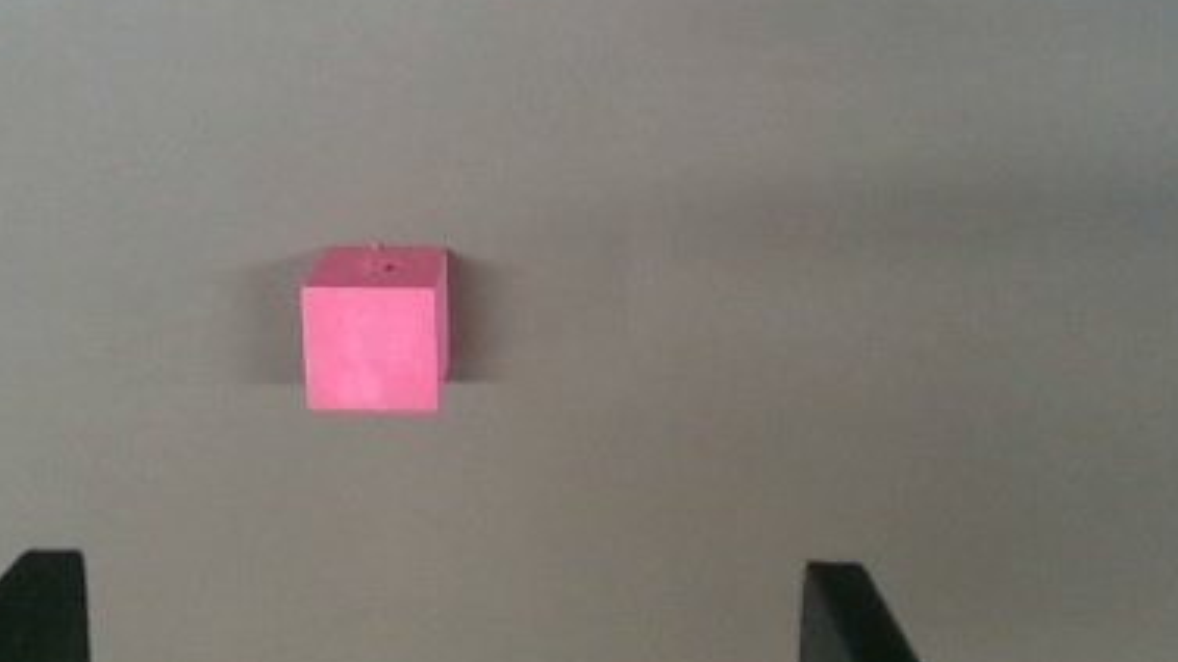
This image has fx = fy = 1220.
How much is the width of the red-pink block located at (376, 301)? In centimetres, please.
~6.3 cm
